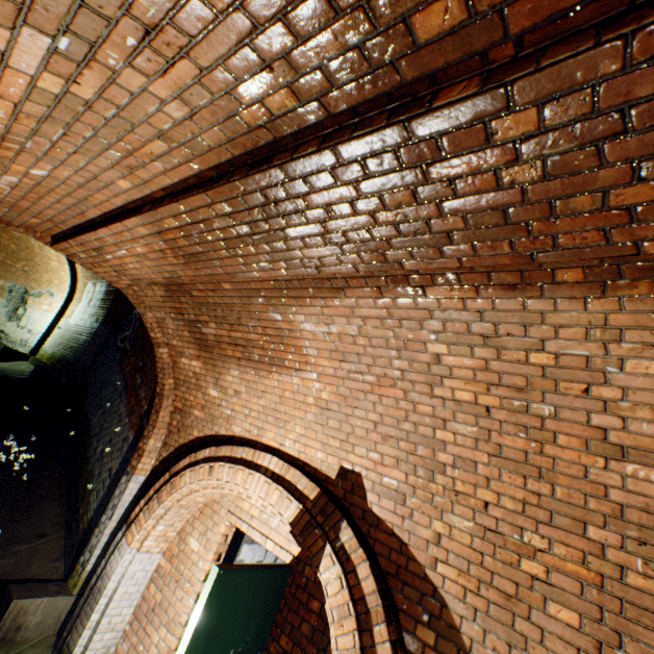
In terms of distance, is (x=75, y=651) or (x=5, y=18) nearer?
(x=5, y=18)

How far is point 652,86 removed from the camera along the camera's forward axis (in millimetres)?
823

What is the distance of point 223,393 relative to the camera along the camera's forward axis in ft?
14.7

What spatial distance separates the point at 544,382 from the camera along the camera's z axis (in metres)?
2.00

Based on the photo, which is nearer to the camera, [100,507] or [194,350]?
[194,350]

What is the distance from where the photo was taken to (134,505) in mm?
4988

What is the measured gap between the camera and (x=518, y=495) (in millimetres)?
2287

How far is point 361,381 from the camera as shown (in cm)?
293

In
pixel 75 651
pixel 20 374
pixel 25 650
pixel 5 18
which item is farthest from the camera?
pixel 20 374

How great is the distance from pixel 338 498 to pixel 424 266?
248cm

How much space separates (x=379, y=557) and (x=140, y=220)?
3366mm

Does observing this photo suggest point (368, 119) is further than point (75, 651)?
No

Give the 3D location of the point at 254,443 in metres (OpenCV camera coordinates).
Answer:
(-0.88, 1.42, 4.06)

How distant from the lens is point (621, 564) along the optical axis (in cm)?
194

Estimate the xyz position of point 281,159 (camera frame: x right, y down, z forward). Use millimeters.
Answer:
(-206, -759, 1514)

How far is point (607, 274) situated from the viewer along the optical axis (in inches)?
58.4

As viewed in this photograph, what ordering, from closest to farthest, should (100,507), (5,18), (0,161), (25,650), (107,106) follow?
(5,18)
(107,106)
(0,161)
(25,650)
(100,507)

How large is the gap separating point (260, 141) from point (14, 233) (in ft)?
56.0

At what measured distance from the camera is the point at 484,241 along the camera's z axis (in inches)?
58.0

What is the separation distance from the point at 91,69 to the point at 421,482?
317 cm

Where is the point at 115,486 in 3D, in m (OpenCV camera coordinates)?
(-3.49, 2.63, 5.50)

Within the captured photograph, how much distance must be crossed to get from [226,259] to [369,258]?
4.11 ft

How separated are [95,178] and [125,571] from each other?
4496 mm
